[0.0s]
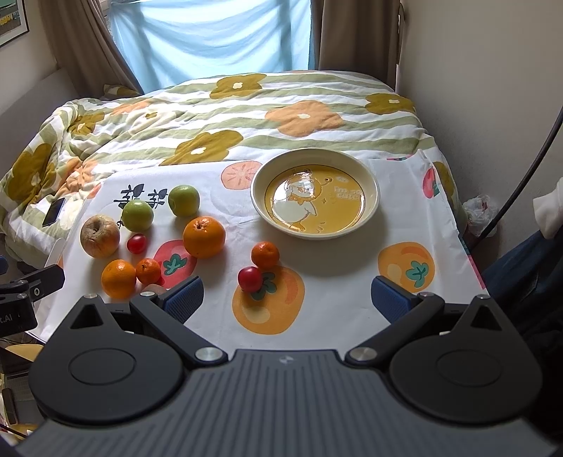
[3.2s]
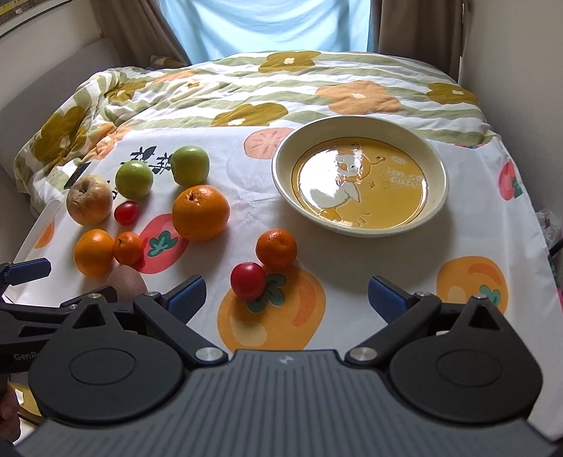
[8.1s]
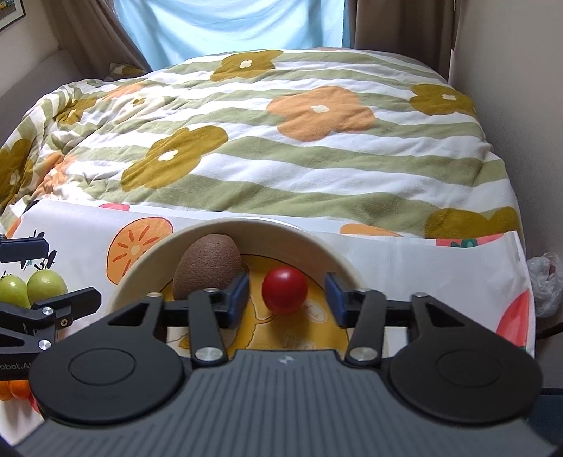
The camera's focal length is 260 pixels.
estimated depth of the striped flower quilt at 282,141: 23 in
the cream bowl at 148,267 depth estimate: 7 in
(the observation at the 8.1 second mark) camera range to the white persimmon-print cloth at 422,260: 8 in
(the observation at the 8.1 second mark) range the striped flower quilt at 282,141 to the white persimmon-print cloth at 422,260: 18 in
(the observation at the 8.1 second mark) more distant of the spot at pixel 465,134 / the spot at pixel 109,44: The spot at pixel 109,44
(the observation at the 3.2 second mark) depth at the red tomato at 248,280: 8 in
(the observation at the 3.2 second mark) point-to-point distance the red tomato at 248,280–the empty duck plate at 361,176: 7 in
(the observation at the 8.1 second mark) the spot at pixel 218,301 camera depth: 4 in
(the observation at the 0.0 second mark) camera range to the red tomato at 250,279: 12 in
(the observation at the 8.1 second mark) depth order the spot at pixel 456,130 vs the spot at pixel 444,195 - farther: The spot at pixel 456,130
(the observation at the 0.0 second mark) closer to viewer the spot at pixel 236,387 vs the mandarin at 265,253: The spot at pixel 236,387
